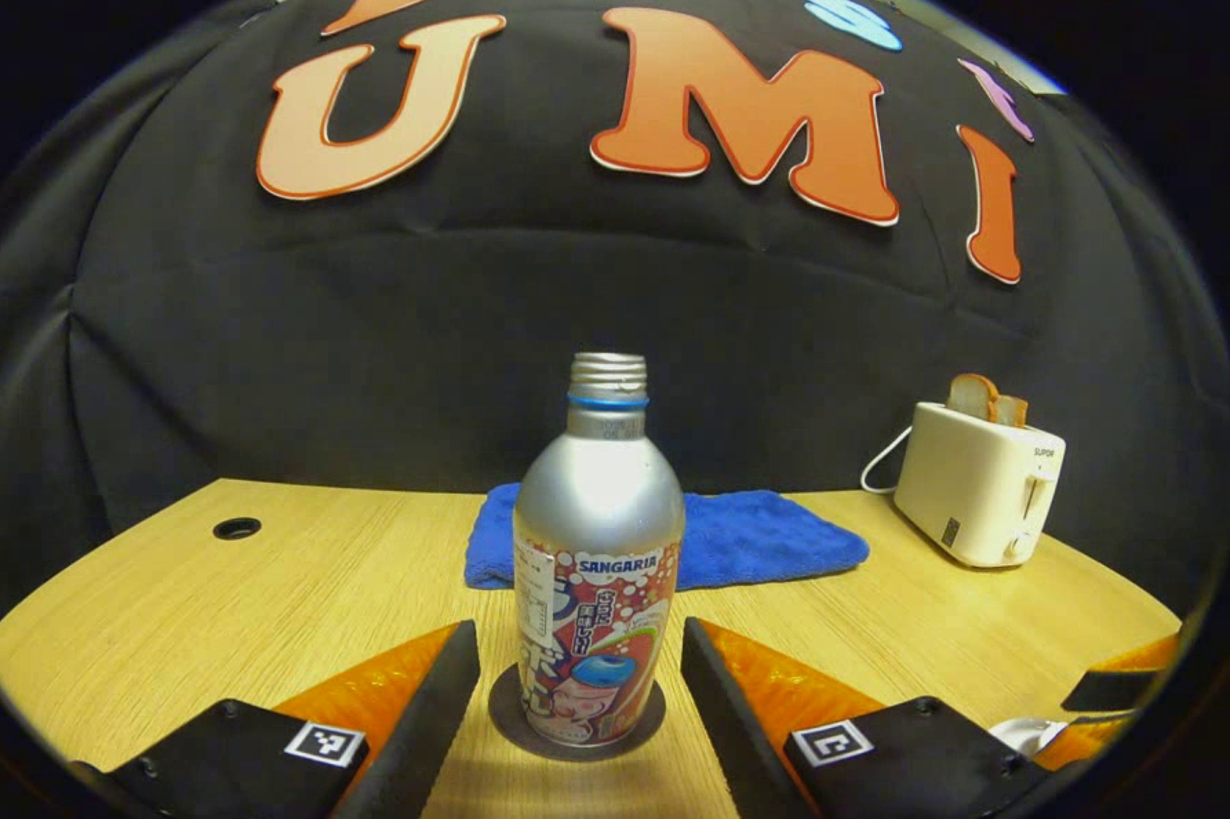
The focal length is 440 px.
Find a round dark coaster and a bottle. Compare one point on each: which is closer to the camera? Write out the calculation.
Round dark coaster: pixel (506, 692), depth ≈ 20.7 cm
Bottle: pixel (599, 499), depth ≈ 13.5 cm
Comparison: 13.5 < 20.7
Closer: bottle
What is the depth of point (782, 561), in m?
0.329
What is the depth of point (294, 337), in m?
0.394
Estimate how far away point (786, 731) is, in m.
0.075
